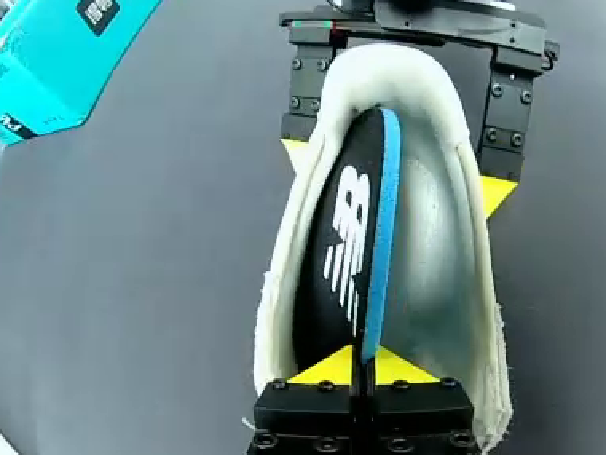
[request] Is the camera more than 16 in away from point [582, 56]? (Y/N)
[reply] N.
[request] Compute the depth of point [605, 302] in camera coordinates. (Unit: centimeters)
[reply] Approximately 14.6 cm.
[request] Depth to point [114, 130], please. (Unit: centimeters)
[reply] Approximately 30.4 cm.
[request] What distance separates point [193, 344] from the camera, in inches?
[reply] Approximately 8.3 in.
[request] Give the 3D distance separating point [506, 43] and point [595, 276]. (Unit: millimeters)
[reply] Approximately 159 mm.
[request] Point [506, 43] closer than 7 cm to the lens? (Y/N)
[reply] N.
